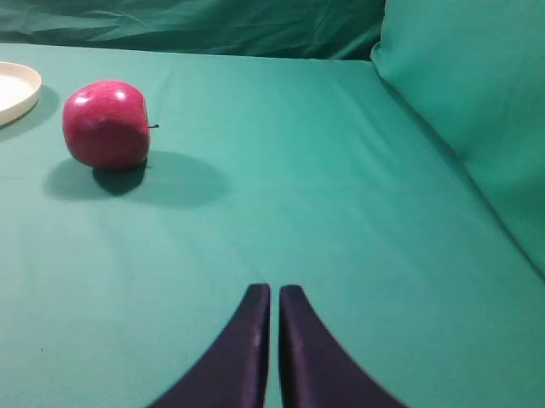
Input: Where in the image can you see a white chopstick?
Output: Not found.
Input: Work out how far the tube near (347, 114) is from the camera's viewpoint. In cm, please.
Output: Not found.
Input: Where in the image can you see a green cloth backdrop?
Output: (468, 102)
